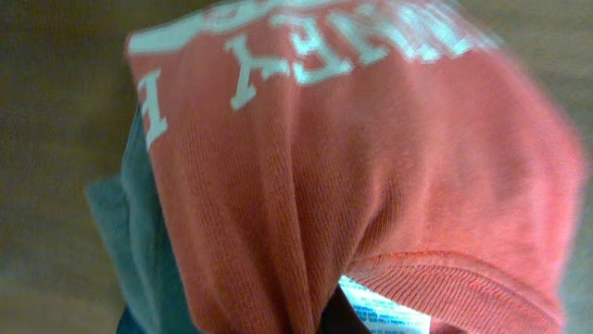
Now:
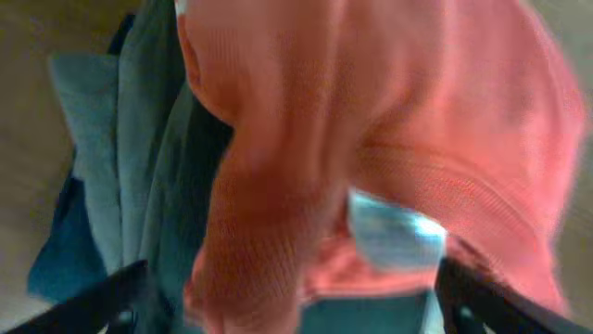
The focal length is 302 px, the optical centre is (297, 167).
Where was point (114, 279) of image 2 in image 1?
on the gripper
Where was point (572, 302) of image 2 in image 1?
out of view
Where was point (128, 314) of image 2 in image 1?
on the gripper
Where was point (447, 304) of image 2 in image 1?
on the gripper
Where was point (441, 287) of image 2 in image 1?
on the gripper
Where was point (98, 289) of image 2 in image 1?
on the gripper
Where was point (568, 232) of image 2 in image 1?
out of view
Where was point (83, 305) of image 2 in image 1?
on the gripper
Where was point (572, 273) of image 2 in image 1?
out of view
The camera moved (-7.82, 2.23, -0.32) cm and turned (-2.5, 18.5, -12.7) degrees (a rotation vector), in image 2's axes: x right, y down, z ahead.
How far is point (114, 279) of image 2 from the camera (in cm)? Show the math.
Match in image 1: it moves with the camera, so can't triangulate
Depth by eye ≈ 7.7 cm
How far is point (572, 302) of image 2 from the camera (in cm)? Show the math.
Match in image 1: out of view, so can't triangulate
Depth by eye ≈ 33.4 cm
